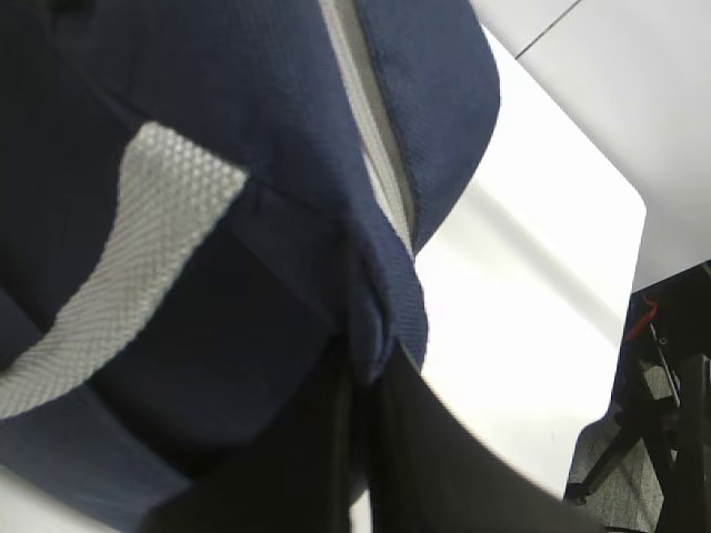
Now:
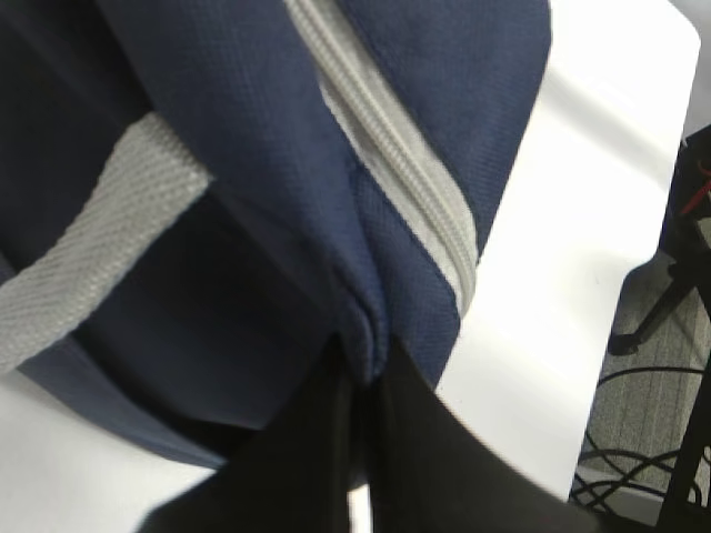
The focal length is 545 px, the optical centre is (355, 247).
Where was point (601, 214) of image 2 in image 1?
[558, 367]
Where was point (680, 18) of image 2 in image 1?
[627, 190]
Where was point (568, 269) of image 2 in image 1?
[526, 420]
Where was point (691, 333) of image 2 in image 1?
[637, 486]
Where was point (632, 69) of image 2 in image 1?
[586, 232]
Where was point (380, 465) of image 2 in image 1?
on the gripper
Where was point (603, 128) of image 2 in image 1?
[560, 284]
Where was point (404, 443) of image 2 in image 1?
on the gripper
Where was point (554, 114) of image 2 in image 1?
[516, 267]
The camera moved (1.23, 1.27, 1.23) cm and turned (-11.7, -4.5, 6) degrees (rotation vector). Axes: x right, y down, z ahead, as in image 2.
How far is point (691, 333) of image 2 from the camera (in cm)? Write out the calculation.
Match in image 1: (637, 486)
Lens distortion: small
Corrected for the turn = (637, 486) rotated by (11.7, 4.5, -6) degrees = (692, 339)
Parallax in y = 339 - 333 = 6 px, too small to triangulate
Depth ~ 139.7 cm
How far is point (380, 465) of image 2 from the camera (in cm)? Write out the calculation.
Match in image 1: it moves with the camera, so can't triangulate
Depth ~ 8.8 cm
